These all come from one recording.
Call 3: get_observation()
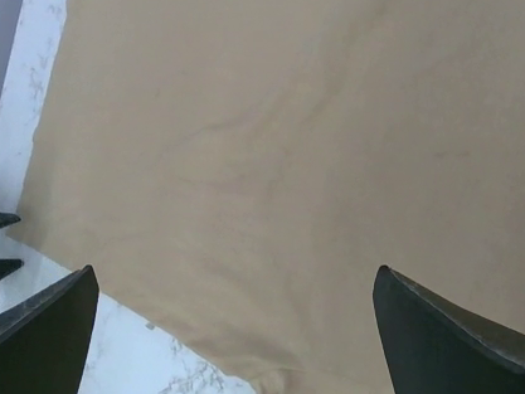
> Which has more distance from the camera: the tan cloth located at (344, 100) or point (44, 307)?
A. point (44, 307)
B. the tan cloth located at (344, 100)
B
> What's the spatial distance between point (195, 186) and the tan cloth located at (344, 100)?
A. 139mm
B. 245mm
A
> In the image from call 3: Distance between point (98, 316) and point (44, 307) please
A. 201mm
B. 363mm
B
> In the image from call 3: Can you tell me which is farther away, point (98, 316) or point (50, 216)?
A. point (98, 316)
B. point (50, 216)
B
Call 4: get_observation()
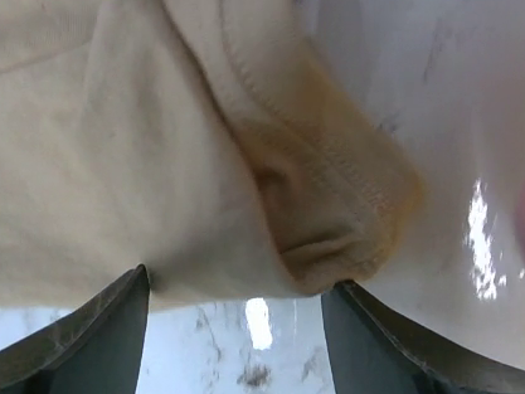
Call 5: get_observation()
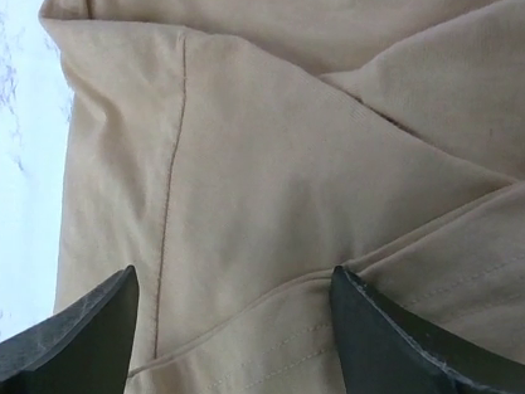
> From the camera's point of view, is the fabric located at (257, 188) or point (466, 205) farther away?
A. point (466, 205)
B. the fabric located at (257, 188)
B
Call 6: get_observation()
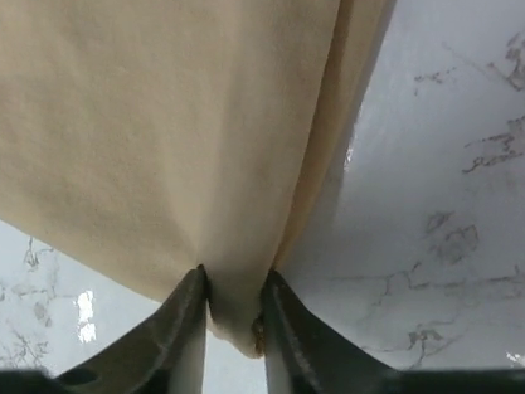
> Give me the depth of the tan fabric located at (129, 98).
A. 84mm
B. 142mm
B
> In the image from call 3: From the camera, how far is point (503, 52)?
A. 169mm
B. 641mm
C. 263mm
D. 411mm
C
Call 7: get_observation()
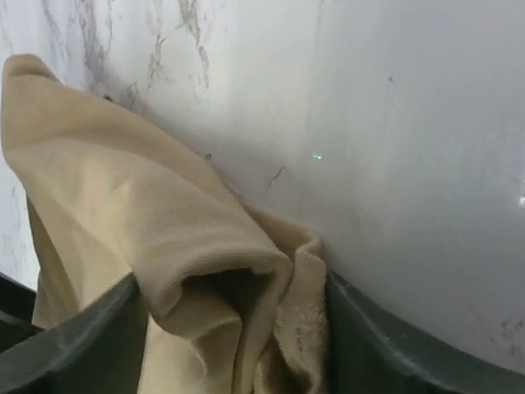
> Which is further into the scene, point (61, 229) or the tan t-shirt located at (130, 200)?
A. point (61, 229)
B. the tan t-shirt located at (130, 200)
A
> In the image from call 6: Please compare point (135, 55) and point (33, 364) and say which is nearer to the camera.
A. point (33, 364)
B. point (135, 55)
B
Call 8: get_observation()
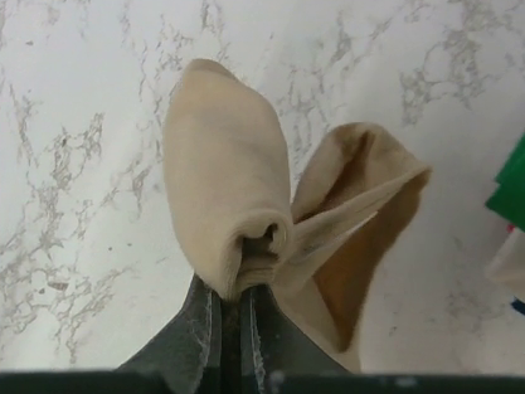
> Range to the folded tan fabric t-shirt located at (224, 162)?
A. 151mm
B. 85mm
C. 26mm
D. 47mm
A
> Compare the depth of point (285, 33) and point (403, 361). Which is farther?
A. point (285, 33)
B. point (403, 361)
A
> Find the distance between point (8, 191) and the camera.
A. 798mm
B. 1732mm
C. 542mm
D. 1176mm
C
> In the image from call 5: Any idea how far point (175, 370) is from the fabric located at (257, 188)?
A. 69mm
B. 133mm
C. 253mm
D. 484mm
A
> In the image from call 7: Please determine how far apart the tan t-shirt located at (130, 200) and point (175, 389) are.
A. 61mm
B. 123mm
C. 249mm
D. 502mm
A
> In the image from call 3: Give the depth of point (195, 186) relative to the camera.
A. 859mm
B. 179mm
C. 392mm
C
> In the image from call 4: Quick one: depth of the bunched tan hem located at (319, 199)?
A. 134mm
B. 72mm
A
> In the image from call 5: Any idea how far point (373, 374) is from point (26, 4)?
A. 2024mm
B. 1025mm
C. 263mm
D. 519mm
C
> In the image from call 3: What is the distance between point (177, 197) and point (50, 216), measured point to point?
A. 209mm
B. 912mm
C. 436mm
A
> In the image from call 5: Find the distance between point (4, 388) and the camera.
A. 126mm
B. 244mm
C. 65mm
C
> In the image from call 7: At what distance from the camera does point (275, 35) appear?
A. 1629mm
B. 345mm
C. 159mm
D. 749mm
C
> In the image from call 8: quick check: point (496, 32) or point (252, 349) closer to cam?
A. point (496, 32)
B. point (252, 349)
B
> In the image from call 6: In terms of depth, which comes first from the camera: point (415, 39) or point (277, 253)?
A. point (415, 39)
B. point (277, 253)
A
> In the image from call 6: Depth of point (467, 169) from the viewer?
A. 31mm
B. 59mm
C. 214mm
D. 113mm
D
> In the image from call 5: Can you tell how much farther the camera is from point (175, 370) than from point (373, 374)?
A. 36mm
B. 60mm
B
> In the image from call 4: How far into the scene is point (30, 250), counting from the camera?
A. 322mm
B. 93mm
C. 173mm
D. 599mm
C
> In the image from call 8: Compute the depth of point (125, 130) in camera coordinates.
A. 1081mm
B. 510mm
B
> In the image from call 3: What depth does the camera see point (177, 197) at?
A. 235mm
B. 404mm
B
